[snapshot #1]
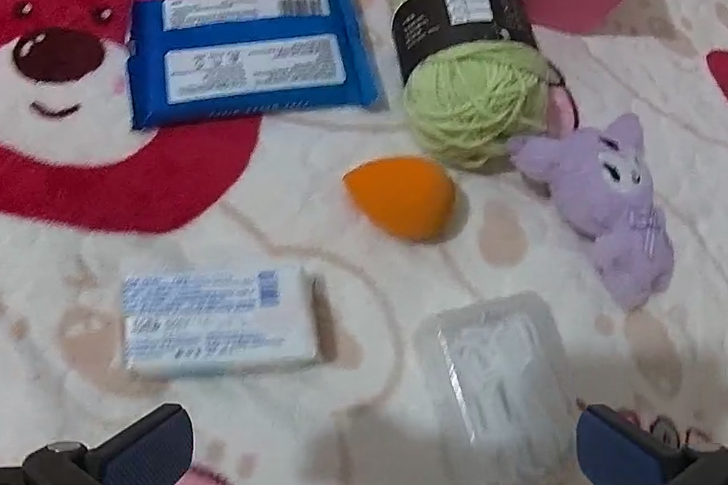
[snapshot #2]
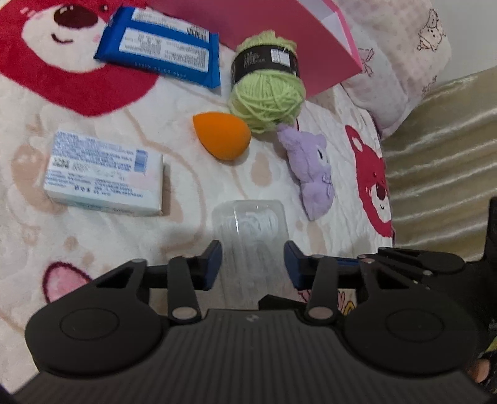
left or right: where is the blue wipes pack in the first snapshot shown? Left
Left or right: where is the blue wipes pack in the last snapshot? Left
